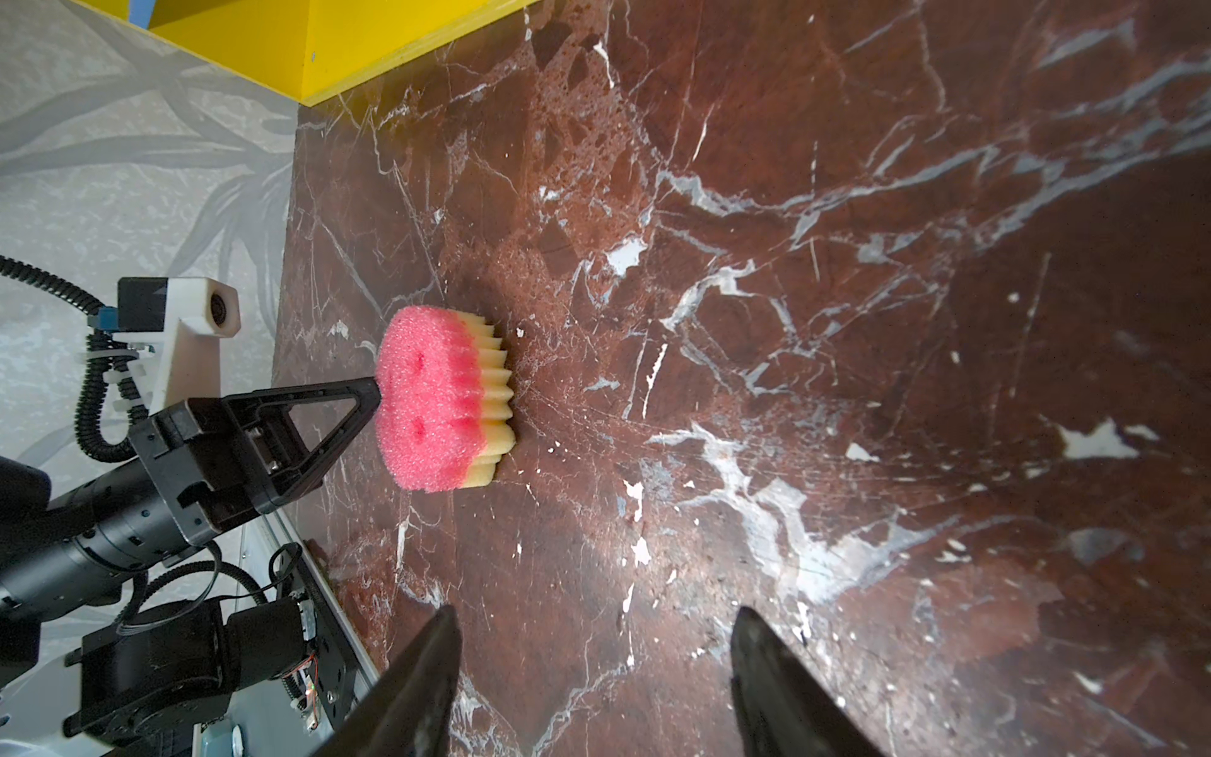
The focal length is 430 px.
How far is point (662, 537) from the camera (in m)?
0.181
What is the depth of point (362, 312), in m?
0.386
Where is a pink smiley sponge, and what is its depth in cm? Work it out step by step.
Position in the image: (432, 405)
Edge pixels: (440, 308), (448, 490)
Apparent size = √((448 - 440)² + (490 - 308)²) = 182 px
Physical size ≈ 9.5 cm
Depth = focal length · physical size / apparent size = 430 · 9.5 / 182 = 22.4 cm
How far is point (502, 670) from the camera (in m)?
0.248
